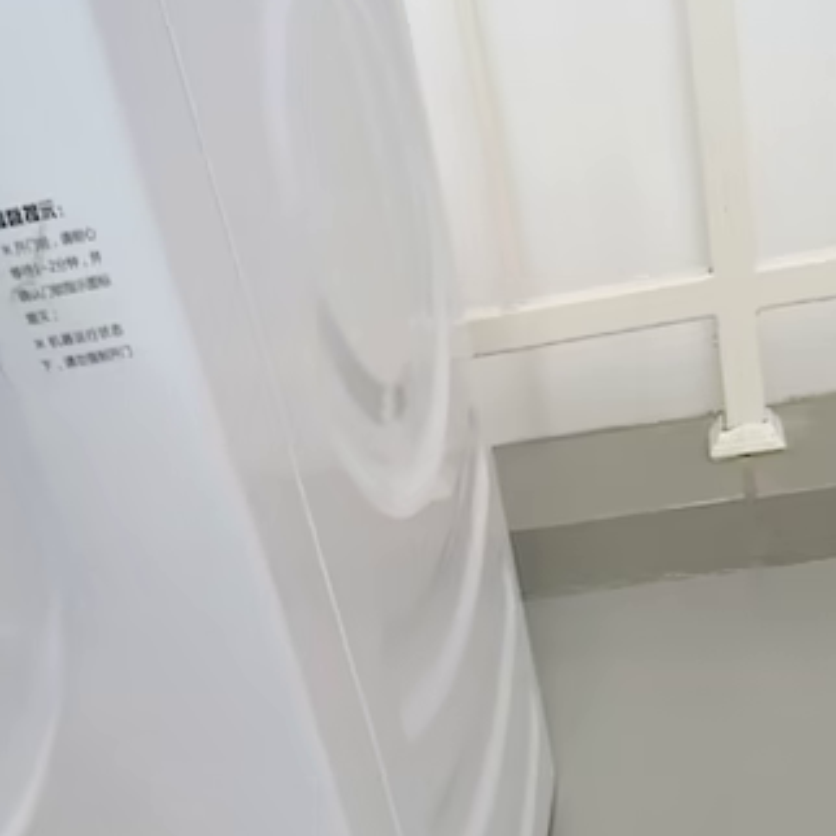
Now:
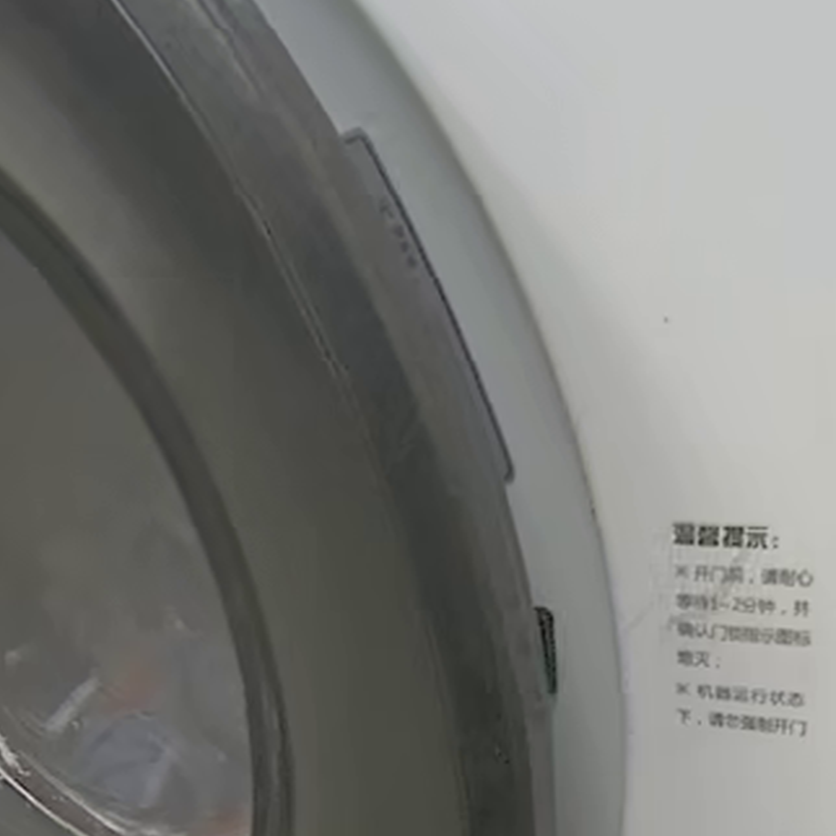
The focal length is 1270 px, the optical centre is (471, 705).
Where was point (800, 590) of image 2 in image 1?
[90, 243]
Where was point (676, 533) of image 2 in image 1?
out of view
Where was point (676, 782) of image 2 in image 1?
[57, 420]
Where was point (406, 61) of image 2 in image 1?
out of view
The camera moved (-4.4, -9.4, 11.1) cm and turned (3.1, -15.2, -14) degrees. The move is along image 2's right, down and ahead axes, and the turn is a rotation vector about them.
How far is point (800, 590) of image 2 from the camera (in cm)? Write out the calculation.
Same point in image 1: (90, 243)
Lens distortion: small
Corrected for the turn = (90, 243) rotated by (-3.1, 15.2, 14) degrees = (546, 298)
Parallax in y = 298 - 590 = -292 px
Pixels from centre = 298 - 705 = -407 px
Depth = (focal length * move down - pixels from centre * move ahead) / parallax = (1270 * (-9.4) - (-407) * 11.1) / (-292) = (-11938 - (-4517.7)) / (-292) = -7420.3 / (-292) = 25.4 cm
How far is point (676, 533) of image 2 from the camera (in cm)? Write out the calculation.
Same point in image 1: out of view, so can't triangulate
Depth: about 25.5 cm
